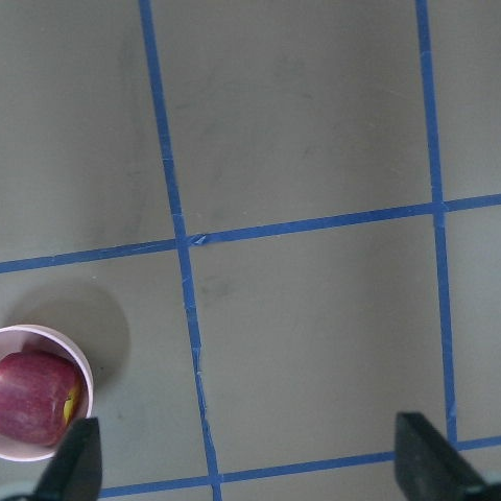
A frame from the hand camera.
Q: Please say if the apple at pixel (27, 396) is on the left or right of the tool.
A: Hmm, left.
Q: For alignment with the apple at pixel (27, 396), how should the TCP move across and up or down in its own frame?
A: You'd move 6.3 in left and 3.2 in down.
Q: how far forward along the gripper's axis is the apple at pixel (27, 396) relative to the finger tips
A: About 8.6 in, forward only.
